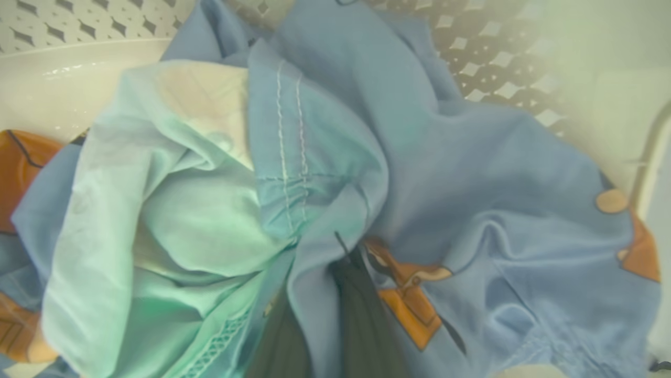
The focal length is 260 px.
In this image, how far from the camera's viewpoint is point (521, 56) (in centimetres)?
9.3

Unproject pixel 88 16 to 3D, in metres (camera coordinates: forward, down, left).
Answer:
(0.087, -0.068, 0.090)

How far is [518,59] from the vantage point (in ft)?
0.310

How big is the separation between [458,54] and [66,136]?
0.187m

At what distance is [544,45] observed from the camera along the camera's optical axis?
0.087m

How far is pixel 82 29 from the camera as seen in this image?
0.301 feet

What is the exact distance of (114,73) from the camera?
0.118 m

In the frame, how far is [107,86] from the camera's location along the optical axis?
11.9 centimetres

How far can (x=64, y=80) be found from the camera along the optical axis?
11.2 cm

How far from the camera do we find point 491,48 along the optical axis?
0.097 meters

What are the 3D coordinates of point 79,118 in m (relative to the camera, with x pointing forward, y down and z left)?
(0.121, -0.041, 0.126)

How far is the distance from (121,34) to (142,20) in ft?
0.043
